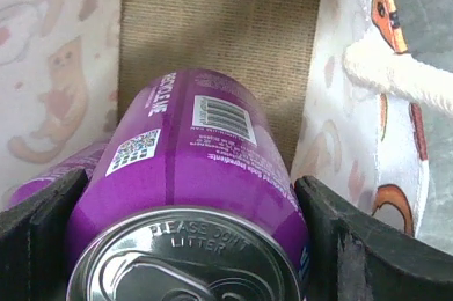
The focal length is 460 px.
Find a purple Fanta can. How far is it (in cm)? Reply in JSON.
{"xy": [187, 227], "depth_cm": 10.2}
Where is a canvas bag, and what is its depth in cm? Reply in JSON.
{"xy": [1, 63], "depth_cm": 19.6}
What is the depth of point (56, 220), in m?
0.107
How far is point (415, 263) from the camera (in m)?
0.077
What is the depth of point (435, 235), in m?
0.265
